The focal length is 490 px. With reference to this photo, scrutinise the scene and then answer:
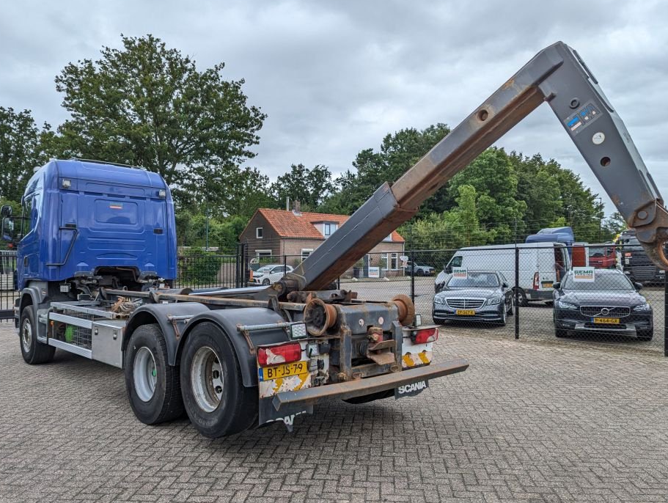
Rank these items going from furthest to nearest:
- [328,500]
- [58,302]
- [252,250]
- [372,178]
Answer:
1. [372,178]
2. [252,250]
3. [58,302]
4. [328,500]

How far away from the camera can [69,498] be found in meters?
3.31

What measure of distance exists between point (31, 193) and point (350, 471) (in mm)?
7046

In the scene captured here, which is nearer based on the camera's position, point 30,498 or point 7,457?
point 30,498

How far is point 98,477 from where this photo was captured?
3.65 m

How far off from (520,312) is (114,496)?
14117 millimetres

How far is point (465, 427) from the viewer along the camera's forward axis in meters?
4.81

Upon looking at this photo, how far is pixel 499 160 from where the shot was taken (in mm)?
55766

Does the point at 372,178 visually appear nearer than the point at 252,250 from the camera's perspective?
No

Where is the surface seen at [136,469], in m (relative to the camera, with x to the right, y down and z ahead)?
(-1.52, 1.68, 3.79)

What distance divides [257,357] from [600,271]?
10.3 meters

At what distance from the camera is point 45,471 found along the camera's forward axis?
374 centimetres

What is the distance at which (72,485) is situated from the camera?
11.5 ft

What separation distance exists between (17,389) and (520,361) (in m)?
7.43

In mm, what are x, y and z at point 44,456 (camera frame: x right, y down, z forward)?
(-2372, 1681, 4041)

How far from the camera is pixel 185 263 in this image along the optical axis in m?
16.3

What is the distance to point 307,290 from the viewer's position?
205 inches

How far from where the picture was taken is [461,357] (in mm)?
8625

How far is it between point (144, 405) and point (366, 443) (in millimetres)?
2206

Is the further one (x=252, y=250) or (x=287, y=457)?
(x=252, y=250)

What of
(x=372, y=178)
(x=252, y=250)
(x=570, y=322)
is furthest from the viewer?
(x=372, y=178)

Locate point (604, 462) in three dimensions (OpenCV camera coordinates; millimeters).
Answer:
(2203, 1717, 3947)

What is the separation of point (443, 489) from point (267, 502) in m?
1.24
